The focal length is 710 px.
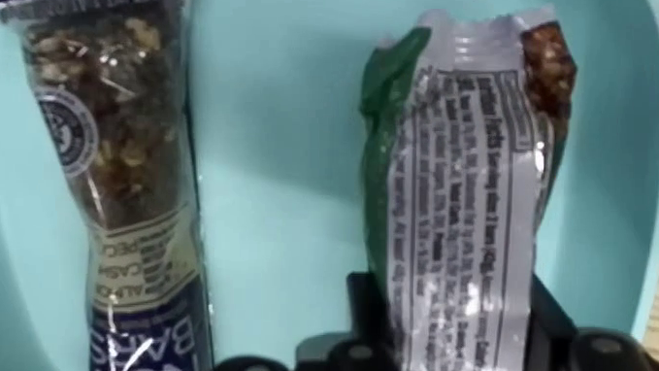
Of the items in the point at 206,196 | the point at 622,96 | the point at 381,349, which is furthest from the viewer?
the point at 206,196

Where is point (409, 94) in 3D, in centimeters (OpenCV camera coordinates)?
(1.5, -1.7, 13.6)

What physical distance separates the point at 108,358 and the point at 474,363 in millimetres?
104

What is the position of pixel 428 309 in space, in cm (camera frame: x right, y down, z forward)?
(1.9, 2.4, 13.6)

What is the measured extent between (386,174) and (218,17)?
0.07 m

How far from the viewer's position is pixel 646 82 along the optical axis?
0.549ft

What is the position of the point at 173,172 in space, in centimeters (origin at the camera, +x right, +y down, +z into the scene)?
(-3.9, -0.3, 17.8)

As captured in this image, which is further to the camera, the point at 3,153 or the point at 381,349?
the point at 3,153

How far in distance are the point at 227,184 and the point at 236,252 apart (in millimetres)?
21

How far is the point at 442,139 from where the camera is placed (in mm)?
129

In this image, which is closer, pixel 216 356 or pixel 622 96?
pixel 622 96

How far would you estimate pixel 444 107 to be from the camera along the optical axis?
0.438 feet

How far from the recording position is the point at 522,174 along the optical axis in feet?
0.42

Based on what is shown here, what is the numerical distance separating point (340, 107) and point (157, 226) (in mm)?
57

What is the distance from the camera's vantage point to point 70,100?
157 millimetres

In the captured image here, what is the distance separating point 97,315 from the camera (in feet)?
0.61

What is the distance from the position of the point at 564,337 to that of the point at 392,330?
0.03 m

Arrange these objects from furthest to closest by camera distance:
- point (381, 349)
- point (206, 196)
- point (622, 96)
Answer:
point (206, 196) → point (622, 96) → point (381, 349)

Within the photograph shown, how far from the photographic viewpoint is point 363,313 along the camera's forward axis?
5.65 inches

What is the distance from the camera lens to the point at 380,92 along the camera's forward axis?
0.467ft

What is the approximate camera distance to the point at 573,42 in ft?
0.60

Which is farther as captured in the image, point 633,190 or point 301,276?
point 301,276

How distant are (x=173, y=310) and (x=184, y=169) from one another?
39 millimetres
